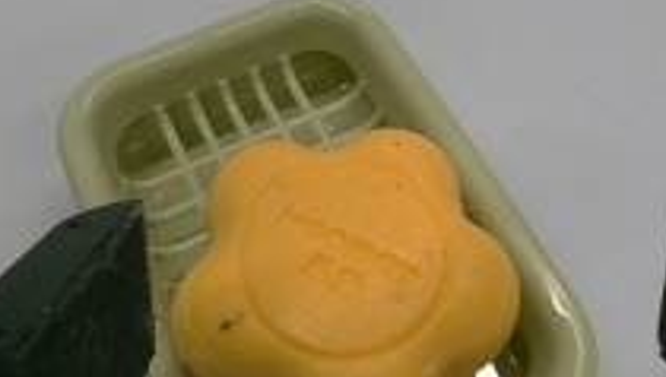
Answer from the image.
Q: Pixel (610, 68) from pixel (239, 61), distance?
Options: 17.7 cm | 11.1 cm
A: 11.1 cm
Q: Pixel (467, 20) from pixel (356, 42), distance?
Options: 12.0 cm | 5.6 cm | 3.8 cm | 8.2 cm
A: 5.6 cm
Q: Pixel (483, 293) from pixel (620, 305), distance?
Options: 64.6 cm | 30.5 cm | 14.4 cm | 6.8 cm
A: 6.8 cm
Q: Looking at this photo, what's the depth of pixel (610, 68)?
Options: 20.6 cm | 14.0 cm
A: 20.6 cm
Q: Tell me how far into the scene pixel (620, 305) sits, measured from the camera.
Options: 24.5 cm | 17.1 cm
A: 17.1 cm
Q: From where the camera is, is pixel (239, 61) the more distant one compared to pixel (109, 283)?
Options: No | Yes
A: Yes
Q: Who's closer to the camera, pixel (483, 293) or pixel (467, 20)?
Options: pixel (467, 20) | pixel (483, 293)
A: pixel (483, 293)
